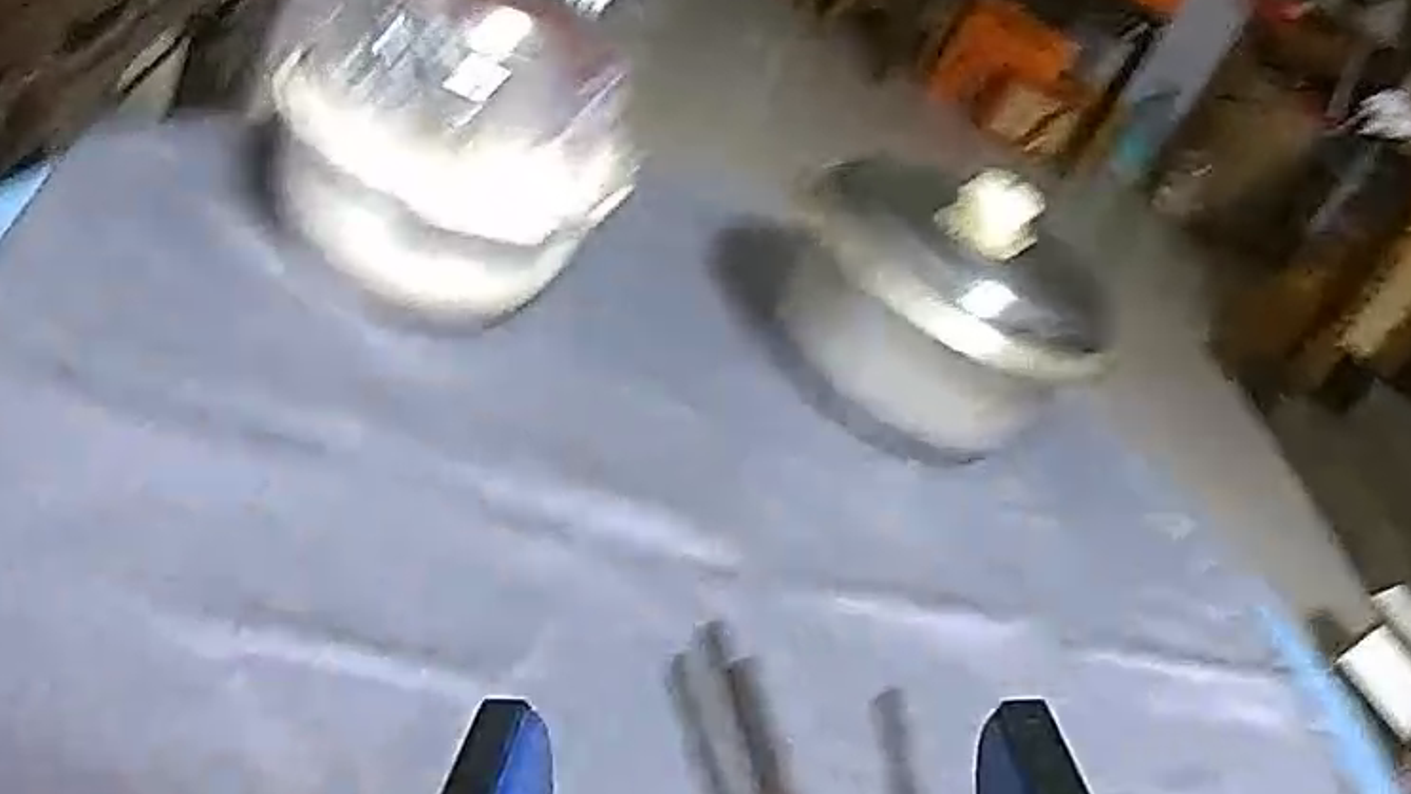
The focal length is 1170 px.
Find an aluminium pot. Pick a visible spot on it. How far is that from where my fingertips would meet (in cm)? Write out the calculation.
Where the fingertips would meet: at (750, 736), depth ≈ 13.1 cm
Aluminium pot: at (929, 299), depth ≈ 61.8 cm
Ahead = object depth - fingertip depth = 61.8 - 13.1 = 48.7 cm
Right of the fingertips ≈ 9.5 cm
Down from the fingertips ≈ -10.6 cm
Distance = √(ahead² + right² + down²) = √(48.7² + 9.5² + (-10.6)²) = 50.7 cm
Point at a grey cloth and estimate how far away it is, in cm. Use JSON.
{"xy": [160, 589], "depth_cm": 35.0}
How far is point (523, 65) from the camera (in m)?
0.49
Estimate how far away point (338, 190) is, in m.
0.50
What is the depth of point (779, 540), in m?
0.54
